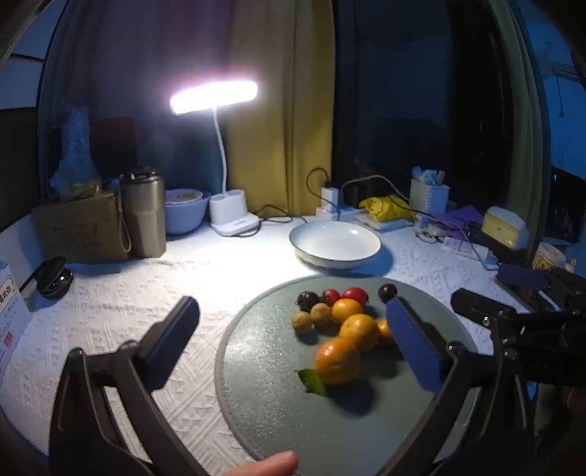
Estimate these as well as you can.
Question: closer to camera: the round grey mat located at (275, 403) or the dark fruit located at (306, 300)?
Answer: It's the round grey mat.

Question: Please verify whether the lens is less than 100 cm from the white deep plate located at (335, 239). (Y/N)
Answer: Y

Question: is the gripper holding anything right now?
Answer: no, it isn't holding anything.

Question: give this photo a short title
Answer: fruit on a round grey mat

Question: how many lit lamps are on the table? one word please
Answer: one

